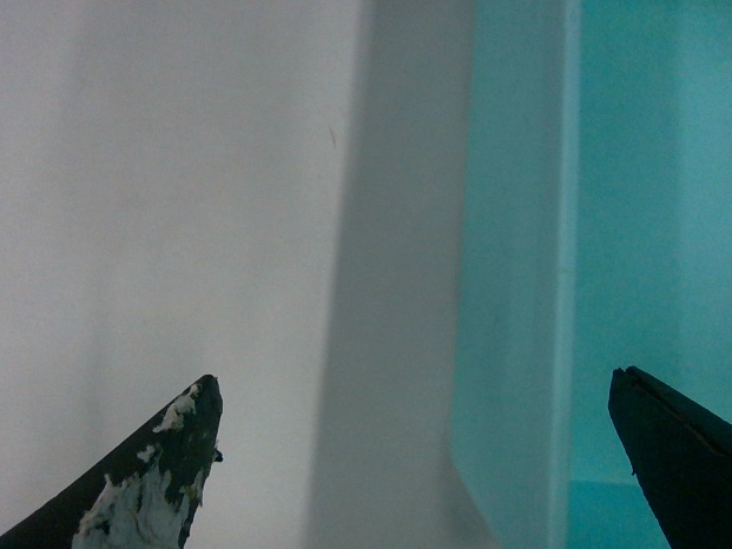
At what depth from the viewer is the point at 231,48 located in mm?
186

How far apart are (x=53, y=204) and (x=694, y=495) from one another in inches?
7.95

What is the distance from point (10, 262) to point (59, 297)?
2.1cm

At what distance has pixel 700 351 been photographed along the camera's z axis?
0.592 ft

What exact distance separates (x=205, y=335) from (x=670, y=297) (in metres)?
0.18

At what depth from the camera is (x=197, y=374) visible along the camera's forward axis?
16.8 cm

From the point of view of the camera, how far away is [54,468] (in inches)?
6.30

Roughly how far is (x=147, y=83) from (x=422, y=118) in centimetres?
10.5

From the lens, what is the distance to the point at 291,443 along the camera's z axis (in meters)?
0.17

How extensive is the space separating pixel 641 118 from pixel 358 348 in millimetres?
149

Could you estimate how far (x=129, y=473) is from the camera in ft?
0.23

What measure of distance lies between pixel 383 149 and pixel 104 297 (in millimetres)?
115

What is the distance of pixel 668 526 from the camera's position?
8.3 cm

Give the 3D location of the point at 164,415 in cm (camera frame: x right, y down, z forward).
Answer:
(-3.5, 2.4, 8.3)

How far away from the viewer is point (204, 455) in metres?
0.09

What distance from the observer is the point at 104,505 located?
0.210 ft

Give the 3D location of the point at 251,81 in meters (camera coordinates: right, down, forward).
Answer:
(-0.044, -0.074, 0.185)

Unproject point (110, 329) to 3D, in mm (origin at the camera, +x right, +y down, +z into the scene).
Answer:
(-89, 19, 168)
